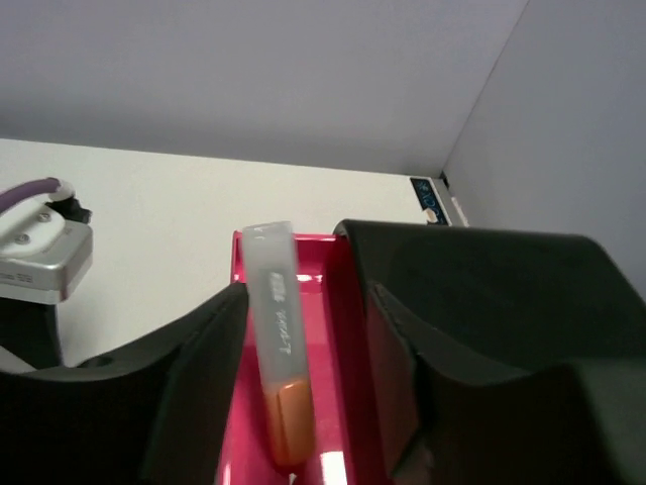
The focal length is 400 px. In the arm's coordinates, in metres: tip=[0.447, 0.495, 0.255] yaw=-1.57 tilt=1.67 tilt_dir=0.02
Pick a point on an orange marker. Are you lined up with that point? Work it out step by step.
Orange marker: at (278, 343)
Spot straight below the gripper: (293, 334)
Offset right in the picture ≈ -0.006 m
Offset up in the picture ≈ -0.003 m
Picture right, in the arm's axes = (cos(yaw), sin(yaw)) = (cos(-1.57), sin(-1.57)) = (0.001, -1.000)
Picture up, in the arm's axes = (-sin(yaw), cos(yaw)) = (1.000, 0.001)
Move = offset right × picture right + offset up × picture up = -0.006 × (0.001, -1.000) + (-0.003) × (1.000, 0.001) = (-0.003, 0.006) m
New position = tip + move = (0.447, 0.495) + (-0.003, 0.006) = (0.444, 0.501) m
Length of the move = √((-0.003)² + 0.006²) = 0.007 m
Lined up (within 0.02 m)? 0.007 < 0.02, so yes
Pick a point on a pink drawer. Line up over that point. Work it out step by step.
Pink drawer: at (337, 334)
Spot straight below the gripper: (293, 334)
Offset right in the picture ≈ 0.035 m
Offset up in the picture ≈ 0.040 m
Picture right, in the arm's axes = (cos(yaw), sin(yaw)) = (cos(-1.57), sin(-1.57)) = (0.001, -1.000)
Picture up, in the arm's axes = (-sin(yaw), cos(yaw)) = (1.000, 0.001)
Move = offset right × picture right + offset up × picture up = 0.035 × (0.001, -1.000) + 0.040 × (1.000, 0.001) = (0.040, -0.035) m
New position = tip + move = (0.447, 0.495) + (0.040, -0.035) = (0.487, 0.460) m
Length of the move = √(0.040² + (-0.035)²) = 0.053 m
Lined up to begin with (within 0.02 m)? 0.053 ≥ 0.02, so no
